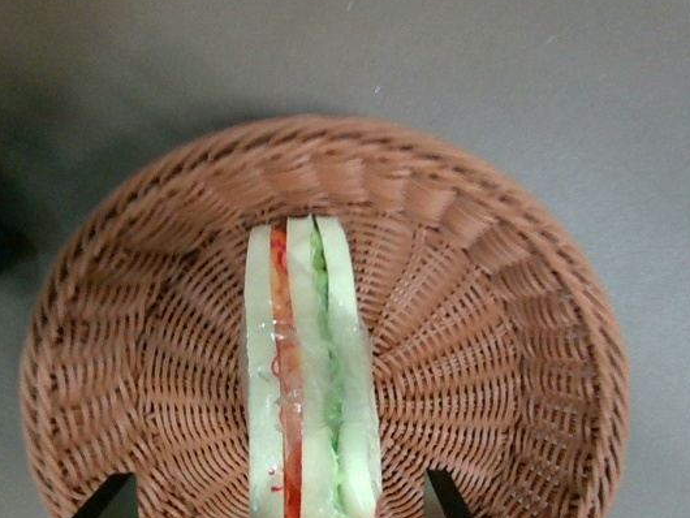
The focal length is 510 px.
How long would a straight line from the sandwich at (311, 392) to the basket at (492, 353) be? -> Just about 12.3 cm.
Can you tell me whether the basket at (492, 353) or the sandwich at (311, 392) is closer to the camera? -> The sandwich is nearer.
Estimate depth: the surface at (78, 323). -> About 24.4 cm.
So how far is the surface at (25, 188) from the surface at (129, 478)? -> They're about 20.8 cm apart.
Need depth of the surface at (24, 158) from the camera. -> About 27.7 cm.
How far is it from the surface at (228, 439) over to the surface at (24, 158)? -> Just about 19.1 cm.
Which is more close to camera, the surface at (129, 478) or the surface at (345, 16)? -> The closer one is the surface at (129, 478).
